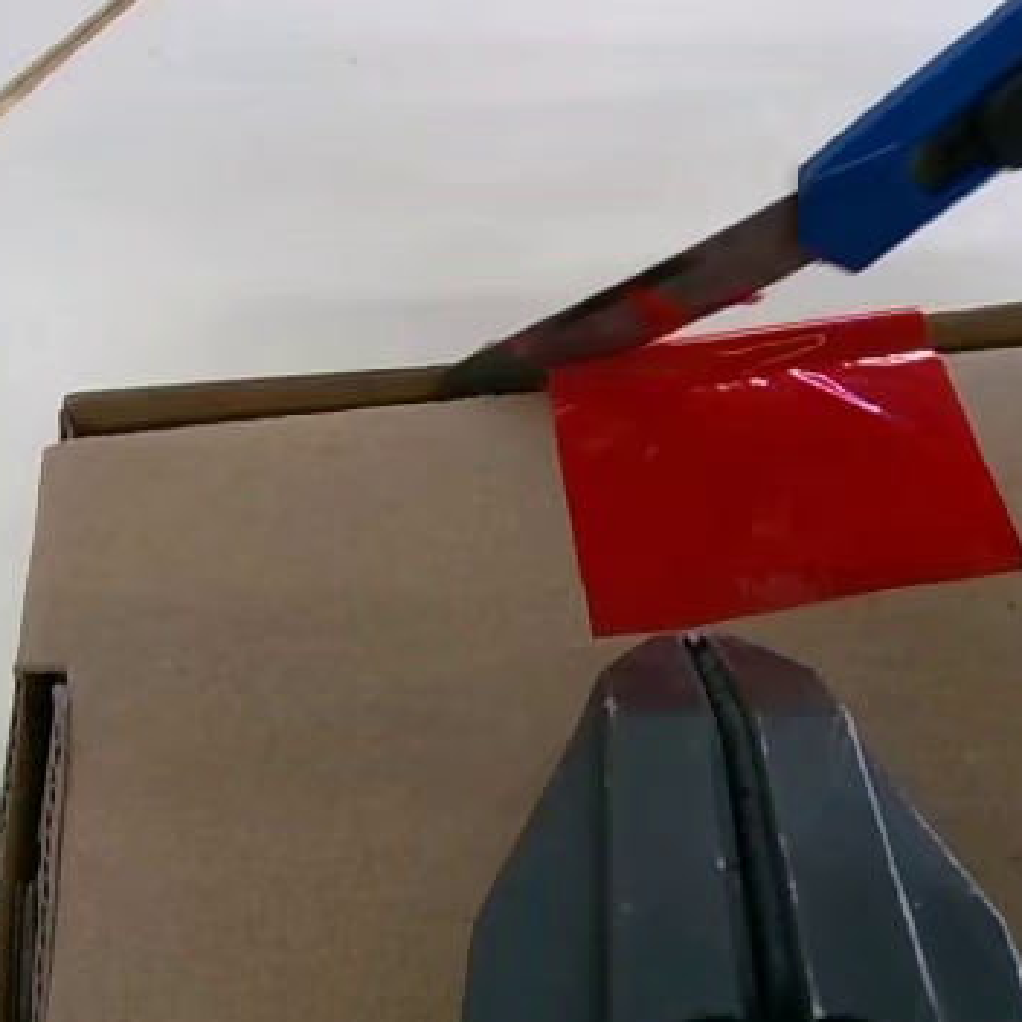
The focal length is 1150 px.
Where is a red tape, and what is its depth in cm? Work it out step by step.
Position in the image: (750, 471)
Edges: (570, 504), (971, 433)
Apparent size = √((971 − 570)² + (504 − 433)²) = 407 px
Actual size ≈ 4.5 cm
Distance from the camera = focal length × actual size / apparent size = 1150 × 4.5 / 407 = 12.7 cm
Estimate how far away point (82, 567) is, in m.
0.11
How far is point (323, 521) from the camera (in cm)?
11.4
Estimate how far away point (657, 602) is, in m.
0.11
